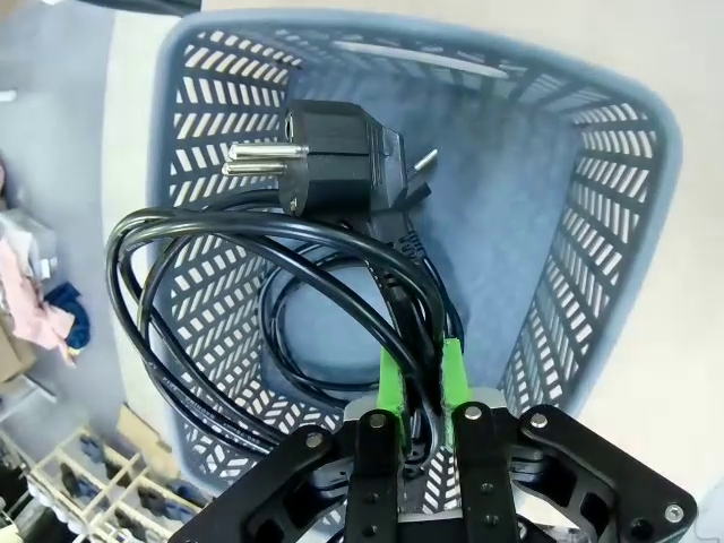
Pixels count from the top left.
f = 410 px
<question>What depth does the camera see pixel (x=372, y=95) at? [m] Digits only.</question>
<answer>0.252</answer>
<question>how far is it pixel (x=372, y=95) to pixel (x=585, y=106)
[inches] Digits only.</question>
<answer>5.4</answer>
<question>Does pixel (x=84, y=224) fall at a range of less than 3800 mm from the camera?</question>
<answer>yes</answer>
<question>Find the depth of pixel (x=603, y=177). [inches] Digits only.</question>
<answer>7.1</answer>
